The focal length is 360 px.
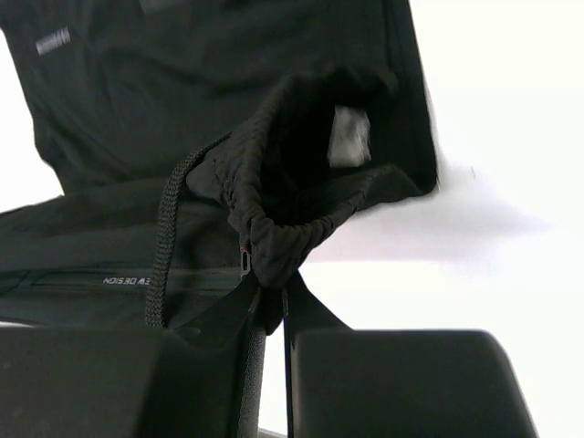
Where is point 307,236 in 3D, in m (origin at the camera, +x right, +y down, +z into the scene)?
(0.005, 0.004, 0.117)

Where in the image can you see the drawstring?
(164, 236)

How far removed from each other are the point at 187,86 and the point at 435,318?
29.9cm

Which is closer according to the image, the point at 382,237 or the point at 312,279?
the point at 382,237

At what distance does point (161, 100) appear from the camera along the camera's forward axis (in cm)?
34.4

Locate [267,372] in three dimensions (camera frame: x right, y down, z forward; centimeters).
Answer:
(-2.9, 17.6, 42.4)

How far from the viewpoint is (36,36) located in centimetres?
40.6

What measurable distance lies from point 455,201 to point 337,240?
10.2cm

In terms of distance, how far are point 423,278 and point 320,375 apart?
28.1cm

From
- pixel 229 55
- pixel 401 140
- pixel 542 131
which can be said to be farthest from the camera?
pixel 229 55

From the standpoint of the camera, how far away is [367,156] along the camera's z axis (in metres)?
0.27

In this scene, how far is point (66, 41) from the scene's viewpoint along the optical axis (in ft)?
1.26

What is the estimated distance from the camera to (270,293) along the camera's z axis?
11.8 centimetres

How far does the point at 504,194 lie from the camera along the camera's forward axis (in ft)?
0.79

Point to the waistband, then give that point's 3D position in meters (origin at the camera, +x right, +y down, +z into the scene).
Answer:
(275,245), at (-0.005, 0.007, 0.112)

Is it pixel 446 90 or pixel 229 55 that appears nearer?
pixel 446 90

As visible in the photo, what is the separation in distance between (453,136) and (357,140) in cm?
6.5

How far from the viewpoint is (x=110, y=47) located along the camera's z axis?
0.35 m

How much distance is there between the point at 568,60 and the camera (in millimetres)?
200
